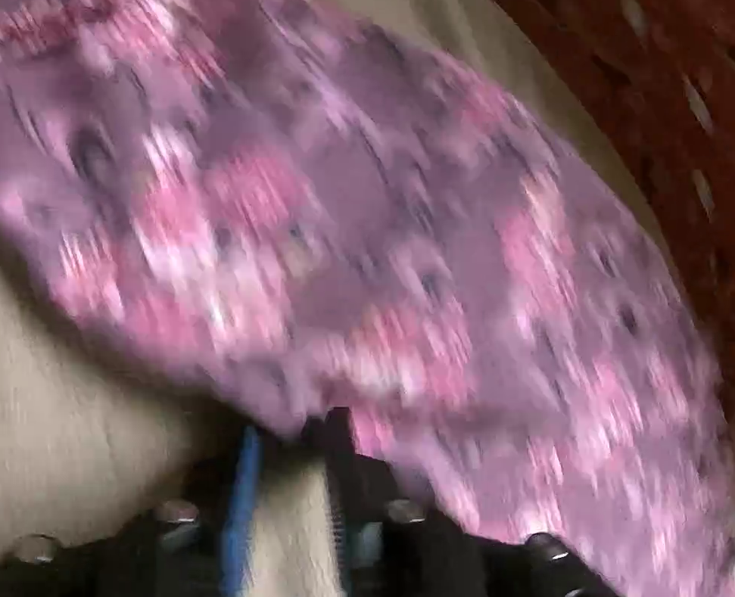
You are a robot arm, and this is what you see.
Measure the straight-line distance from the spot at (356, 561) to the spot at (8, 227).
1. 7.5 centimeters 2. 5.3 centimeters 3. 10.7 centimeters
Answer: 3
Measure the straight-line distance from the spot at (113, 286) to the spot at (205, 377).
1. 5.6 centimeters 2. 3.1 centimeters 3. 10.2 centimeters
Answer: 2
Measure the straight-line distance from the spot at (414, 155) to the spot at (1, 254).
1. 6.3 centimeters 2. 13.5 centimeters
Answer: 2
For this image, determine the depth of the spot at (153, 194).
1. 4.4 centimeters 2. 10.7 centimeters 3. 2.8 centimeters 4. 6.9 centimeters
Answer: 2
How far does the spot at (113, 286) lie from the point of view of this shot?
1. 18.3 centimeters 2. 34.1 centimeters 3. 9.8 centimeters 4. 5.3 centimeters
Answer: 3
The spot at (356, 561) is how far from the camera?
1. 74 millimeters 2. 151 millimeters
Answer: 1
